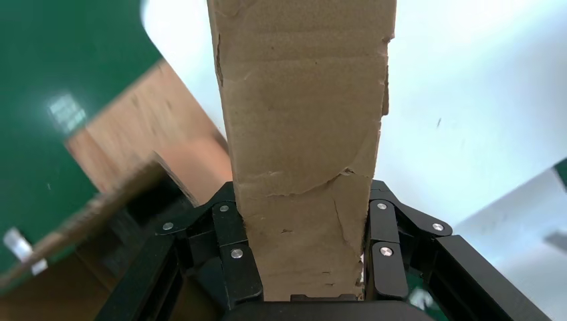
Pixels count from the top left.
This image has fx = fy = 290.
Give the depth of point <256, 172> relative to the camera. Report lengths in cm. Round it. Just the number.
11
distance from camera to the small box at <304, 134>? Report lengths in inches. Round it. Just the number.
4
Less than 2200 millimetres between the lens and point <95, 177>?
yes
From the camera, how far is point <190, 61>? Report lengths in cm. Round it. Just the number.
50
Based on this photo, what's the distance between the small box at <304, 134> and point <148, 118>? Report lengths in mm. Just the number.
1034
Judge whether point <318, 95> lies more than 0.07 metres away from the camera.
yes
